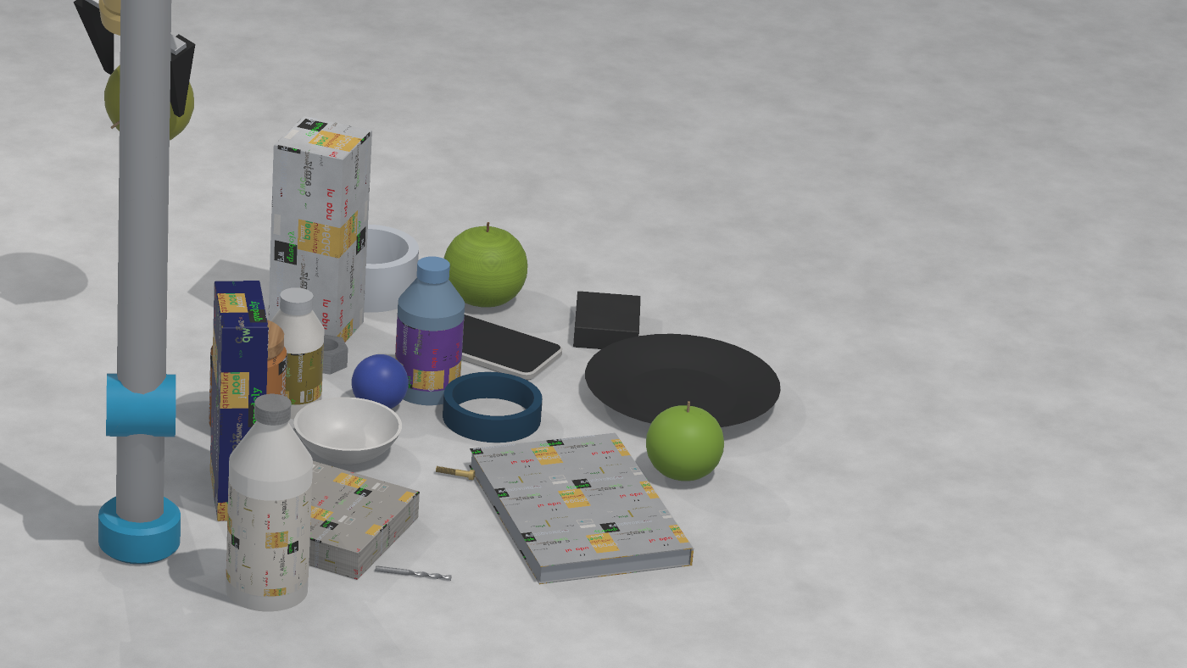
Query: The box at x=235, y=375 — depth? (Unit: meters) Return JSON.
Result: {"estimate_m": 3.06}
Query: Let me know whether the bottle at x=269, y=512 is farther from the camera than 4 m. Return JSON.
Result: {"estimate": false}
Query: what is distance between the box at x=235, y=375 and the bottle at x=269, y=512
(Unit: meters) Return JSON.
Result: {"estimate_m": 0.16}
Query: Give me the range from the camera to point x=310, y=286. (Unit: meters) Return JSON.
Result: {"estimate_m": 3.39}
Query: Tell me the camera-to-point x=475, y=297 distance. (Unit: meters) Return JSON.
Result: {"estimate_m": 3.49}
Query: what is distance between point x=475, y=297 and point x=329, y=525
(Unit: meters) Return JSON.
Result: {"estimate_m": 0.46}
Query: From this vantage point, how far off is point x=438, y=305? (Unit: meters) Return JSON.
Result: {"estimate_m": 3.30}
